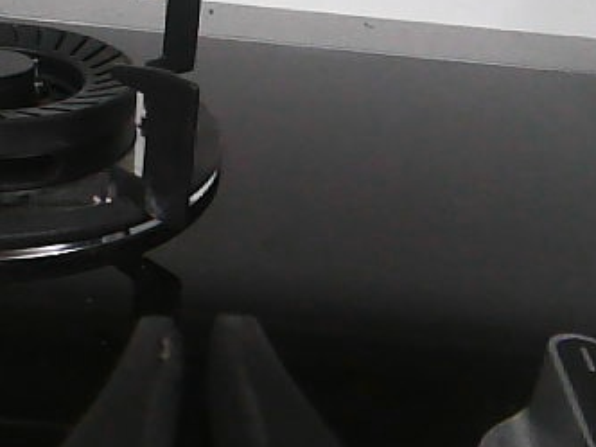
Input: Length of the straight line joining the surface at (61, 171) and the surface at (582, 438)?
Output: 178 millimeters
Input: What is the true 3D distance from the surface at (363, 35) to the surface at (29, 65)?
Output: 279 millimeters
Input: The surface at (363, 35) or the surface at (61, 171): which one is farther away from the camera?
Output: the surface at (363, 35)
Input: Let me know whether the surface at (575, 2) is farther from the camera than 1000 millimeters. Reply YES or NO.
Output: NO
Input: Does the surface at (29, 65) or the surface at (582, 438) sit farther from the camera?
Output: the surface at (29, 65)
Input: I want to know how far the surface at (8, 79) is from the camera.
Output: 306 millimeters
